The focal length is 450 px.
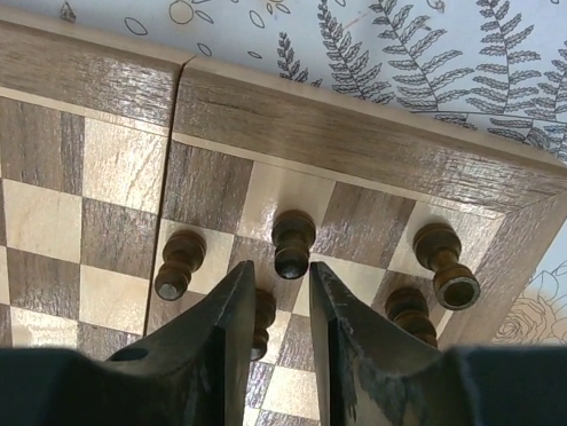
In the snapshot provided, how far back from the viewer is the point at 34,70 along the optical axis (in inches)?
5.66

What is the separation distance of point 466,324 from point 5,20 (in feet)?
0.656

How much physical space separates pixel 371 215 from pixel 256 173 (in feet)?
0.145

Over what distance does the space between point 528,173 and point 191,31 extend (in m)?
0.128

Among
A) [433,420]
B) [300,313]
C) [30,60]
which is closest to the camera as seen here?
[433,420]

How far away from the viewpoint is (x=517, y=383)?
0.032 meters

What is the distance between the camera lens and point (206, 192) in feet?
0.527

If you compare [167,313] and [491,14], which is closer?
[491,14]

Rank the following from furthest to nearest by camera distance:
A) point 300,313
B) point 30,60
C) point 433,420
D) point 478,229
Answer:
point 300,313, point 478,229, point 30,60, point 433,420

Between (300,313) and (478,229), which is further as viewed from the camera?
(300,313)

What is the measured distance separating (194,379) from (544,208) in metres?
0.144

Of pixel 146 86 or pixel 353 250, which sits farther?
pixel 353 250

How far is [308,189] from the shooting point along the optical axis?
0.158 m

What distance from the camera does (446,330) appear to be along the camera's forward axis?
18.6cm

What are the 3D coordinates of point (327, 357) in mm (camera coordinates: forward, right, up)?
(97, 9, -31)

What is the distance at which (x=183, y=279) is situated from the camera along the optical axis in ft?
0.493

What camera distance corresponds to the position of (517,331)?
21.6cm

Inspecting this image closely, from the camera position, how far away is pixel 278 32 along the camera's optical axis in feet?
0.521

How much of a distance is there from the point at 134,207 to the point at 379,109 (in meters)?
0.096

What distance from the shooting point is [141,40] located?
160mm

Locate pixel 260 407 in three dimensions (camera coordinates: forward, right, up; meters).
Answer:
(0.212, -0.011, -0.092)

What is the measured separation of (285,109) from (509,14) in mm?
84

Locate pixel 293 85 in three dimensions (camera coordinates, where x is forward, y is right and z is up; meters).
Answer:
(0.159, 0.004, 0.045)
